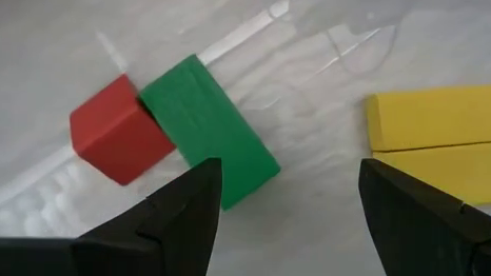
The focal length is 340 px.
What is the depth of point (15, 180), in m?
0.15
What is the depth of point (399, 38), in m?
0.16
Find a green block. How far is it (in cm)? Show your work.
Position in the image: (184, 98)
Edges: (165, 73), (253, 190)
Span in pixels = sqrt((253 - 165)**2 + (190 - 73)**2) = 146 px
Physical span ~ 5.9 cm
Distance = focal length * physical span / span in pixels = 340 * 5.9 / 146 = 13.7 cm
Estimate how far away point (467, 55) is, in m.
0.16
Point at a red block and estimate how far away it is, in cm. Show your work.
Position in the image: (121, 141)
Edges: (90, 99), (144, 171)
Span in pixels = sqrt((144 - 90)**2 + (171 - 99)**2) = 90 px
Physical span ~ 3.9 cm
Distance = focal length * physical span / span in pixels = 340 * 3.9 / 90 = 14.7 cm
